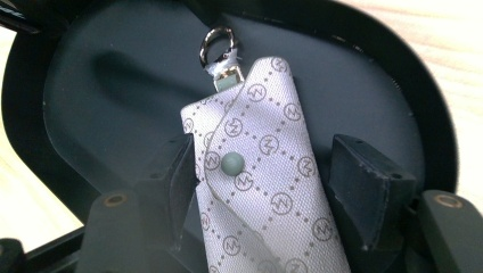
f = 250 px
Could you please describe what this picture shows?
A pale grey patterned pouch with a round button and a metal ring lies in a dark tray with rounded corners, with black gripper fingers on either side.
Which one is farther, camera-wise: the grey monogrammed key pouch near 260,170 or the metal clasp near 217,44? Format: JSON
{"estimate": "metal clasp"}
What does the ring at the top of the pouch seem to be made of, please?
Shiny metal
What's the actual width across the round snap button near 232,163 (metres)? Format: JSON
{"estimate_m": 0.010}
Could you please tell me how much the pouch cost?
I'm sorry, but the price can't be told from this photo.
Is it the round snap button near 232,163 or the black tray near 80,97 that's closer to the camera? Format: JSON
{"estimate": "round snap button"}
